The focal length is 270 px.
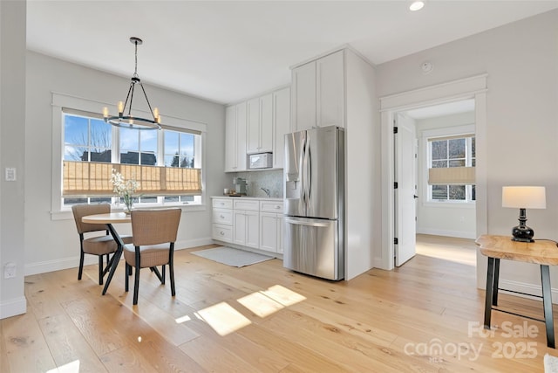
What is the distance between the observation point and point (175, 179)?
191 inches

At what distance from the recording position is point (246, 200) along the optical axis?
183 inches

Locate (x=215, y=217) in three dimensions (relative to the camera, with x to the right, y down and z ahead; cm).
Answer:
(-122, 61, 526)

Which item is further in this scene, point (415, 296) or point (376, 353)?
point (415, 296)

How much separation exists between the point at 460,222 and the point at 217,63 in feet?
19.7

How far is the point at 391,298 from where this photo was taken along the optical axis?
8.91 feet

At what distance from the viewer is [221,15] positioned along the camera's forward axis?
8.79 ft

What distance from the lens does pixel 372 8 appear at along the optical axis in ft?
8.42

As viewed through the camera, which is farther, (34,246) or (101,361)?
(34,246)

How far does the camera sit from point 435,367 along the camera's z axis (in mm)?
1675

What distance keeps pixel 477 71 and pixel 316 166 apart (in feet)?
6.69

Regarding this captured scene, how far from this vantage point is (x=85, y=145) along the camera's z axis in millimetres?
3939

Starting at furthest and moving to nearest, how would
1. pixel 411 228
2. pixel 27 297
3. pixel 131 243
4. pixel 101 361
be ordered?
pixel 411 228
pixel 131 243
pixel 27 297
pixel 101 361

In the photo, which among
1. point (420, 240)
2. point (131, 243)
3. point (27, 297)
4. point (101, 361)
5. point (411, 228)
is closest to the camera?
point (101, 361)

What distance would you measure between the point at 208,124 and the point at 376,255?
3856 mm

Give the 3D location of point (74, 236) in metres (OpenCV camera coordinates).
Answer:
(-2.83, 0.69, 3.75)

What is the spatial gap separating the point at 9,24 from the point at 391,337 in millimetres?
4022

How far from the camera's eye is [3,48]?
2.31 metres

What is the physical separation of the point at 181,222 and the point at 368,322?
3.68m

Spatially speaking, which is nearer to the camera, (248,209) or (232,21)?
(232,21)

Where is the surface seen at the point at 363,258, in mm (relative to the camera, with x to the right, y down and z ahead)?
(1094, 930, 3531)

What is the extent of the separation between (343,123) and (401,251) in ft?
6.63

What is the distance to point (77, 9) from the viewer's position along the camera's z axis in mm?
2604
